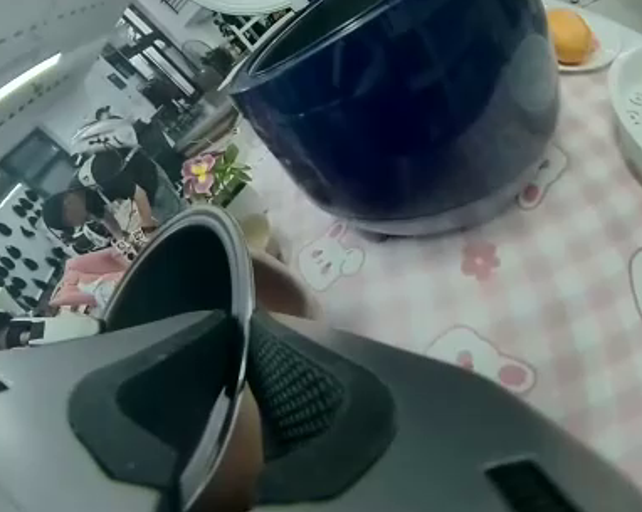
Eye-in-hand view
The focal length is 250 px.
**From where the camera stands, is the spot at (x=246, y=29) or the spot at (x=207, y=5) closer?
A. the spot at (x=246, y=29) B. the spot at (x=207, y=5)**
B

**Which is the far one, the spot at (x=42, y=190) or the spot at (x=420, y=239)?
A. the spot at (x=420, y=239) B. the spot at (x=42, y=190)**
B

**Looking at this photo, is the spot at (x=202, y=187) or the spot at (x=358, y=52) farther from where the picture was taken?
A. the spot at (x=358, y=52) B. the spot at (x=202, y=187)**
B

